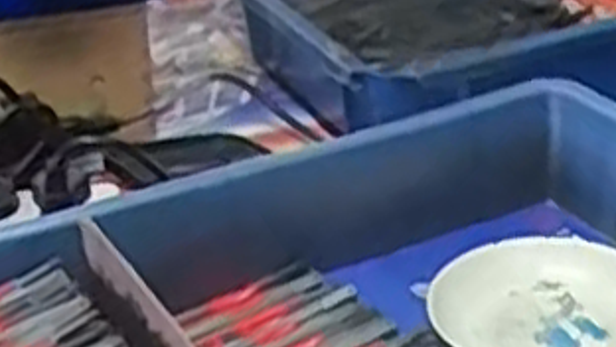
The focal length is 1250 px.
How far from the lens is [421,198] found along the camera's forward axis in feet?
2.29

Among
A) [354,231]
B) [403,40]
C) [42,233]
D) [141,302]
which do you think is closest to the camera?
[141,302]

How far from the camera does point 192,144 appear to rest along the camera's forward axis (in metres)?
0.83

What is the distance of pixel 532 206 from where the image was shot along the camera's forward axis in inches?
28.27

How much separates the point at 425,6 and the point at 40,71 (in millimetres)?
305

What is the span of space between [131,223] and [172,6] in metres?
0.54

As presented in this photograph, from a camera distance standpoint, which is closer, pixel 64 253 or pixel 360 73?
pixel 64 253

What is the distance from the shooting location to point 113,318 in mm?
562

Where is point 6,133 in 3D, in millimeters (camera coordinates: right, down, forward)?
(-170, -23, 722)

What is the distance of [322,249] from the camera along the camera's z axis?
0.67 metres

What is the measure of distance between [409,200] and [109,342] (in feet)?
0.71

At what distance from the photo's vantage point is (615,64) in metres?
0.82

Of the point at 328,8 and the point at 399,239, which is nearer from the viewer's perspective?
the point at 399,239

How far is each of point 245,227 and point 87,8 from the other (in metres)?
0.24

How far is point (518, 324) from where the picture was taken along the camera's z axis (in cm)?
62.6

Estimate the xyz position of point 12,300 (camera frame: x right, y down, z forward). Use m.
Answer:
(-0.134, 0.058, 0.582)

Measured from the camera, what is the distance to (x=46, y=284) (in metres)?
0.59

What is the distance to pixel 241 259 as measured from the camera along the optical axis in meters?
0.64

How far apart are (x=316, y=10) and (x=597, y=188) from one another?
0.29 m

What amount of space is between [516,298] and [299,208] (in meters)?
0.12

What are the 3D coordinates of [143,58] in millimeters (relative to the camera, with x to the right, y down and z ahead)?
(-109, -77, 834)

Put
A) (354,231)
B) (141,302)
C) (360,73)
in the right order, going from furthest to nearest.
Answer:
(360,73)
(354,231)
(141,302)

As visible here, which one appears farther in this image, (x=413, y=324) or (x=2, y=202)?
(x=2, y=202)
